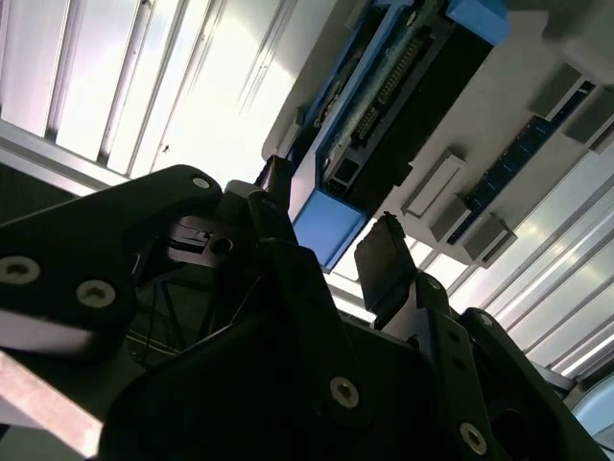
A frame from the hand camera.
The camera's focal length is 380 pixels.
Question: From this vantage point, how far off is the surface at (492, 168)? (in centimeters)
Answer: Roughly 28.0 cm.

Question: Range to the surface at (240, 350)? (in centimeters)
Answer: 7.2 cm, roughly.

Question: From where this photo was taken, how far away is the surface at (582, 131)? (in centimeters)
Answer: Around 25.6 cm.

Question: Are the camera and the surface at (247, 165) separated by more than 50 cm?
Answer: no

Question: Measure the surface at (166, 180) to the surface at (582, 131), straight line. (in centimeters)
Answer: Around 28.0 cm.

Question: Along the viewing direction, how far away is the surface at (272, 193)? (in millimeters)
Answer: I'd say 126 mm.

